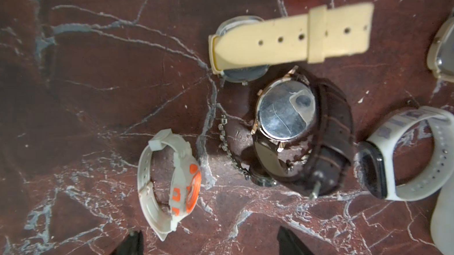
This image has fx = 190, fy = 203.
Determine whether the cream-strap watch at (290, 37) is down or up from the face-down brown watch at (293, 124) in the image. -> up
Is the face-down brown watch at (293, 124) supposed to come closer to the camera or go farther from the camera to get to the cream-strap watch at (290, 37)? -> closer
Name the horizontal direction in the image that the face-down brown watch at (293, 124) should be moved to align with the gripper. -> left
Looking at this photo, which direction (right or left) should the gripper shift to line up with the cream-strap watch at (290, 37)? -> right
